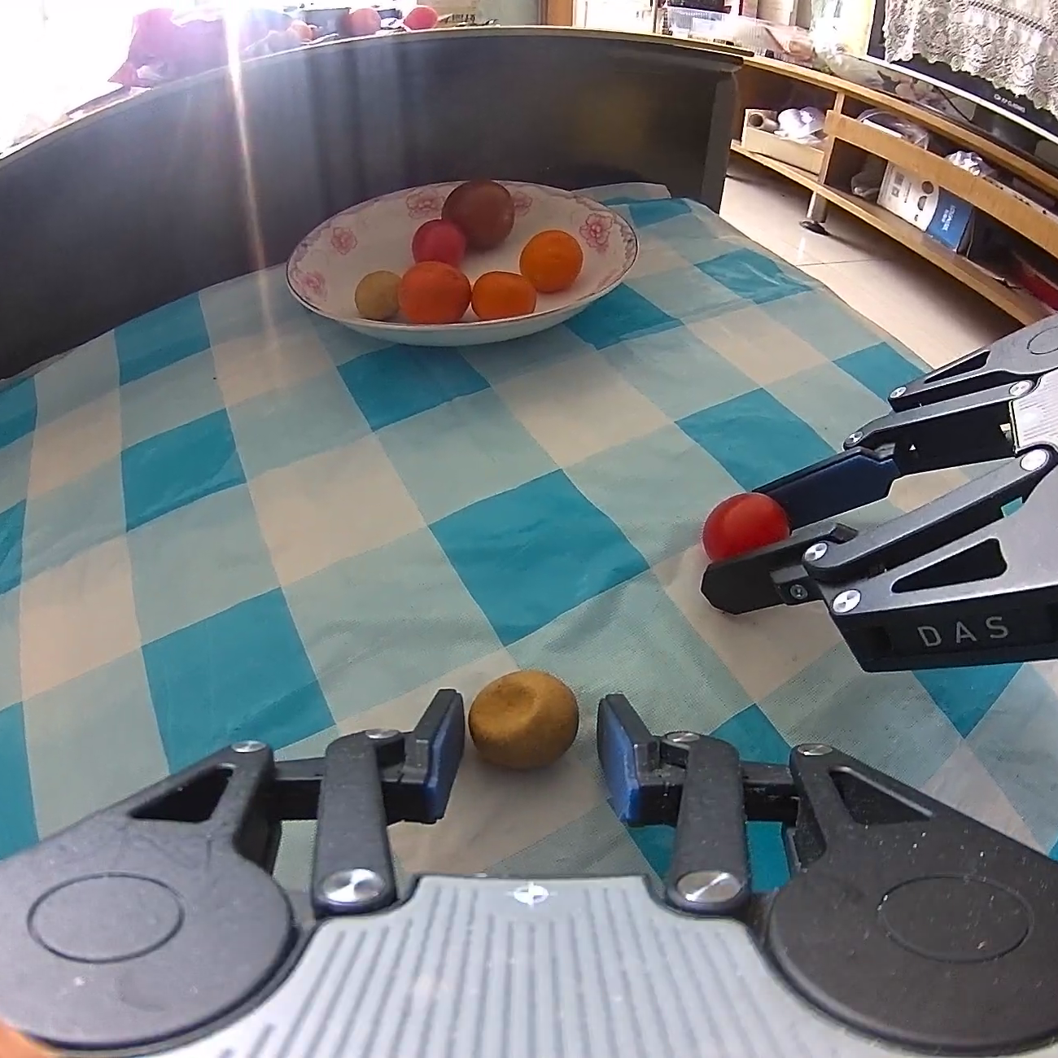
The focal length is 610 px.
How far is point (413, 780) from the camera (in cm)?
10.0
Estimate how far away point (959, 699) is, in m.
0.161
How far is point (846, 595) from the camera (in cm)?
11.9
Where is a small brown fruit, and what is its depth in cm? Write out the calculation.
Position in the image: (522, 719)
Opposite edges: (523, 670), (523, 771)
Span in the image = 771 − 670 = 101 px
Physical span ≈ 2.5 cm
Depth = focal length × physical span ÷ span in the image = 610 × 2.5 ÷ 101 = 15.1 cm
